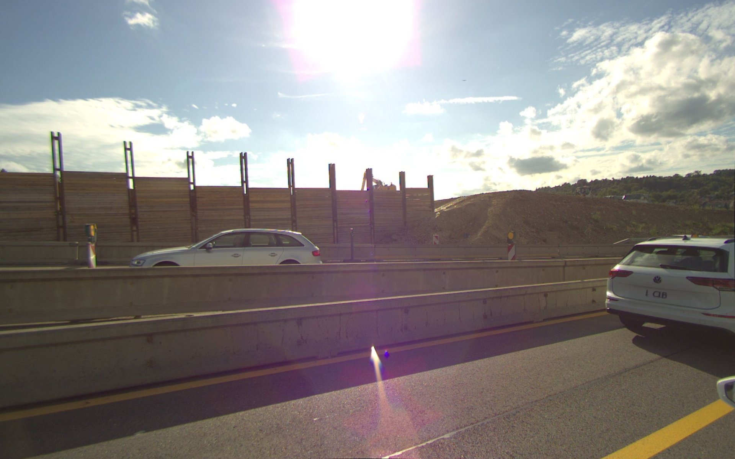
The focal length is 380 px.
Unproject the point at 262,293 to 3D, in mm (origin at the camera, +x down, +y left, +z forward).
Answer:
(1081, 1981, 6895)

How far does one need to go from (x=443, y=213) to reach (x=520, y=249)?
7.04 m

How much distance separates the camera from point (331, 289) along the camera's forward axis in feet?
24.4

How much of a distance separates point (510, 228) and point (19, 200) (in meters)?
29.4

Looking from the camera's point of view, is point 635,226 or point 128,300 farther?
point 635,226

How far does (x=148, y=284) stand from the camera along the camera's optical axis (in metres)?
6.19

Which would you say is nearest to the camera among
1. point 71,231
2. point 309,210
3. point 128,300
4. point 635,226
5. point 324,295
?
point 128,300

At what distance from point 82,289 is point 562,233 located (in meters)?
31.4

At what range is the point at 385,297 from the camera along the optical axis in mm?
7832

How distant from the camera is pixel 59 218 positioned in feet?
62.6

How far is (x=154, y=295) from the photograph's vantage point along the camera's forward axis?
6.21 metres

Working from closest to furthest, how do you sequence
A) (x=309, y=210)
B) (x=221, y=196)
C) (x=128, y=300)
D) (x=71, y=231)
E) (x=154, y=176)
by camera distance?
(x=128, y=300) < (x=71, y=231) < (x=154, y=176) < (x=221, y=196) < (x=309, y=210)

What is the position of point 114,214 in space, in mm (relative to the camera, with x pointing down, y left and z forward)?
(-905, 13794, 20332)

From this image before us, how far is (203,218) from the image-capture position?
2261 centimetres

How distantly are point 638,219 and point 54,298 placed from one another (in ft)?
161

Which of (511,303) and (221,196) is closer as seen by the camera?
(511,303)

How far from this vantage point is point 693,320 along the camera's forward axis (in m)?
4.50

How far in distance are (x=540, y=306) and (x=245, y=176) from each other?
21.0m

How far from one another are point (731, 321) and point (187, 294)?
301 inches

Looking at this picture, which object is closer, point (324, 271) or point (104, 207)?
point (324, 271)

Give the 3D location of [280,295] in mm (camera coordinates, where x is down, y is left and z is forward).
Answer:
(1125, 1687, 7035)

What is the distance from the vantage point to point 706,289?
4512 millimetres

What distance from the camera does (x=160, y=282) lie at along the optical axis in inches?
247
